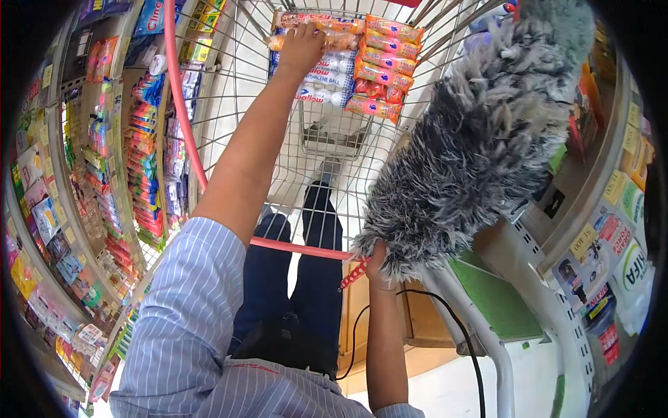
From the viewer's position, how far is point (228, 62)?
2.368 feet

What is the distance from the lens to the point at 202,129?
83.0 centimetres

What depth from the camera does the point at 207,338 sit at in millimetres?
119

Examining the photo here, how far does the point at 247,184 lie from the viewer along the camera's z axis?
195 millimetres

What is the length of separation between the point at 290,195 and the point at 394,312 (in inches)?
26.03

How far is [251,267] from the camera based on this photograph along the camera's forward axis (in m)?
0.49

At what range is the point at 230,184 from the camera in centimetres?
18.3

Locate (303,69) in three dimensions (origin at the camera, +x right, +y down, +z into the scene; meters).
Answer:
(-0.055, -0.257, 0.321)

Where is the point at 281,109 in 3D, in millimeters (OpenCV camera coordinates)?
(-71, -140, 263)

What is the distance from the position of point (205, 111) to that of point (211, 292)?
976mm

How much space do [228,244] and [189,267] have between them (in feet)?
0.13

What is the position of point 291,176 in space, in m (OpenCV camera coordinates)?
(-0.189, -0.154, 0.928)

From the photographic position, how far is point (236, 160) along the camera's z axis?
191 millimetres

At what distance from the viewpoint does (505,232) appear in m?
0.58

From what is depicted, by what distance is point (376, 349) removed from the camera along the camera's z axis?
29.4 centimetres
